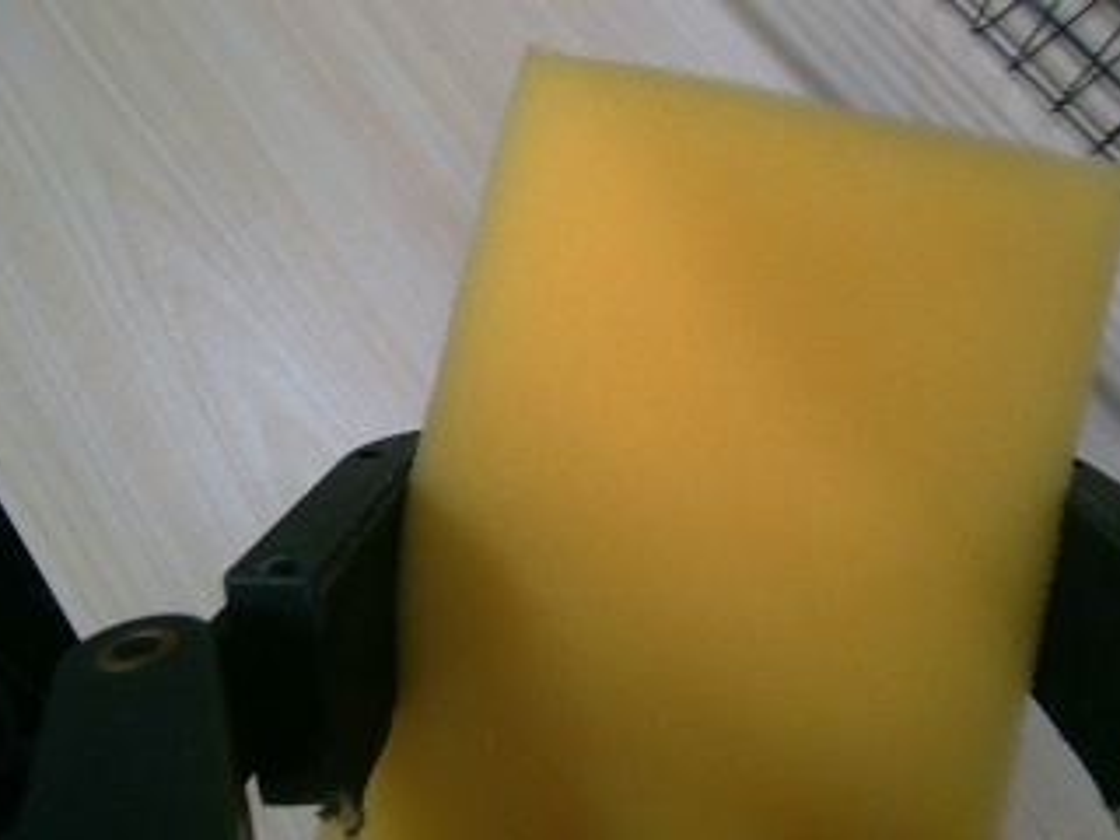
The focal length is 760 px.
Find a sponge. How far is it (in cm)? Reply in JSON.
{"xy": [747, 474], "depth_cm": 7.7}
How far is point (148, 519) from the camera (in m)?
0.19
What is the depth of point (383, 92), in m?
0.19
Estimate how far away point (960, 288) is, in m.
0.08
